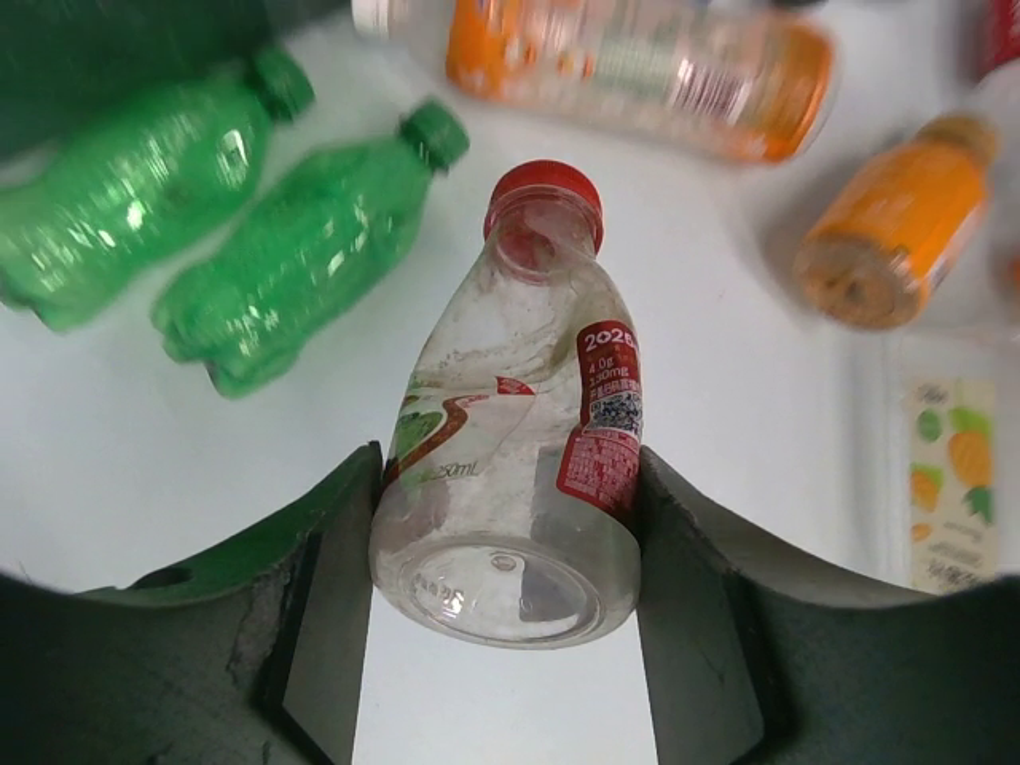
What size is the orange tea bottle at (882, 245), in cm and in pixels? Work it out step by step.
Real size ≈ 11.9 cm
Edges: (835, 318), (970, 115)
Size in the image = √((970 − 835)² + (318 − 115)²) = 244 px
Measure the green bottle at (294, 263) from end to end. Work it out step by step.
Real size ≈ 15.4 cm
Edges: (193, 361), (450, 115)
Size in the image = √((450 − 193)² + (361 − 115)²) = 356 px
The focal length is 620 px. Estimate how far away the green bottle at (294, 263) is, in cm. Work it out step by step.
Depth = focal length × real size ÷ size in the image = 620 × 15.4 ÷ 356 = 26.8 cm
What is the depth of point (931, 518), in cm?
32.4
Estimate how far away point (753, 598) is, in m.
0.07
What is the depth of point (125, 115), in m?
0.26
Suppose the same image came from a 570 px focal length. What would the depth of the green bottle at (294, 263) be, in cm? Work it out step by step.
Depth = focal length × real size ÷ size in the image = 570 × 15.4 ÷ 356 = 24.7 cm
